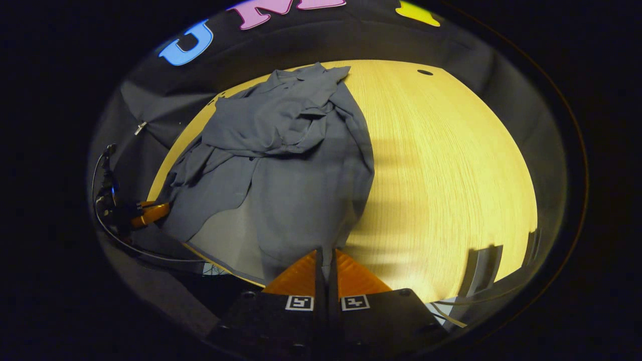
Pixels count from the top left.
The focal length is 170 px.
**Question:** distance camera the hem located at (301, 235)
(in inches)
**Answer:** Approximately 6.5 in.

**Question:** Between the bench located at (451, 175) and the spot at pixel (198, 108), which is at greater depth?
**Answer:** The spot at pixel (198, 108).

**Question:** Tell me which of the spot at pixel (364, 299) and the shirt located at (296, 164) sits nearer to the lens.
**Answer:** The spot at pixel (364, 299).

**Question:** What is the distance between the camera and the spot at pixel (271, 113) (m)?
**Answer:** Approximately 0.265 m.

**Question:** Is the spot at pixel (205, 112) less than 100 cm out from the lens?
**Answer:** Yes.

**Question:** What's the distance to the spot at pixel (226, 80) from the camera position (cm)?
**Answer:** Approximately 52.5 cm.

